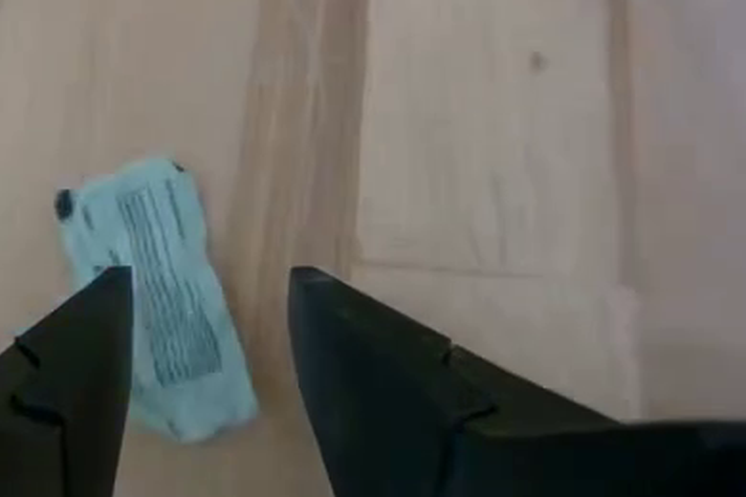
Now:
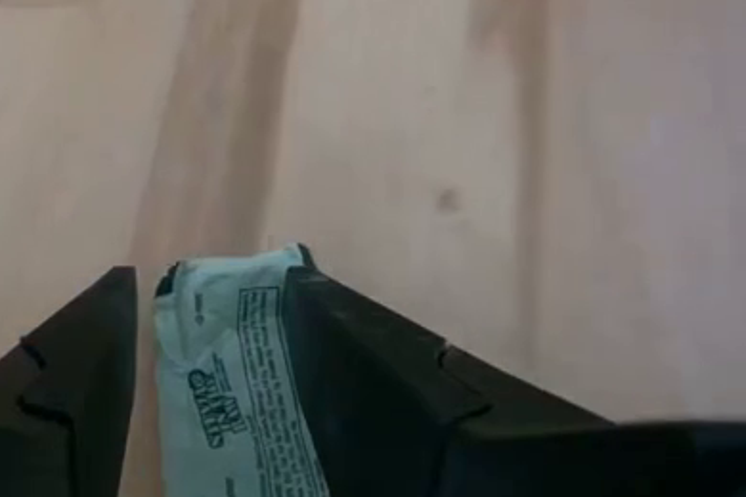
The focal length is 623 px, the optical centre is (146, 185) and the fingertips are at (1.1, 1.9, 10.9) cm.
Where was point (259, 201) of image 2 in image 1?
[356, 90]
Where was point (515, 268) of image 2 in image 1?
[609, 119]
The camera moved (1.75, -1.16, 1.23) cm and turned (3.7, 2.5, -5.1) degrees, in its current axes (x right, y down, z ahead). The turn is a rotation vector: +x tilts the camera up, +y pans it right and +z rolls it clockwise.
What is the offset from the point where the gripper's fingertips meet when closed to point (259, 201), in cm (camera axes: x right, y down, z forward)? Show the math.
Same point in image 1: (356, 90)
Lens distortion: small
Without the rotation = (356, 90) rotated by (-3.7, -2.5, 5.1) degrees = (331, 149)
Parallax in x = 331 − 259 = 72 px
Pixels from centre = 331 − 146 = 185 px
Depth = (focal length × move right − pixels from centre × move ahead) ÷ parallax = (623 × 1.75 − 185 × 1.23) ÷ 72 = (1090.25 − 227.55) ÷ 72 = 862.7 ÷ 72 = 12.0 cm
Right of the camera = (x − centre x) × depth ÷ focal length = (259 − 146) × 12.0 ÷ 623 = 2.2 cm
Down from the camera = (y − centre y) × depth ÷ focal length = (201 − 185) × 12.0 ÷ 623 = 0.3 cm
From the fingertips = (right, down, depth) − fingertips = (2.2, 0.3, 12.0) − (1.1, 1.9, 10.9) = (1.1, -1.6, 1.1) cm
Is that point where the fingertips would close? no
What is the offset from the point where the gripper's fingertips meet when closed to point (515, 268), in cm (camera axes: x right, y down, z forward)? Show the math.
Same point in image 1: (609, 119)
Lens distortion: small
Without the rotation = (609, 119) rotated by (-3.7, -2.5, 5.1) degrees = (569, 200)
Parallax in y = 200 − 268 = -68 px
Pixels from centre = 200 − 185 = 15 px
Depth = (focal length × move down − pixels from centre × move ahead) ÷ parallax = (623 × (-1.16) − 15 × 1.23) ÷ (-68) = (-722.68 − 18.45) ÷ (-68) = -741.13 ÷ (-68) = 10.9 cm
Right of the camera = (x − centre x) × depth ÷ focal length = (515 − 146) × 10.9 ÷ 623 = 6.5 cm
Down from the camera = (y − centre y) × depth ÷ focal length = (268 − 185) × 10.9 ÷ 623 = 1.5 cm
From the fingertips = (right, down, depth) − fingertips = (6.5, 1.5, 10.9) − (1.1, 1.9, 10.9) = (5.4, -0.4, 0.0) cm
Is that point where the fingertips would close? no
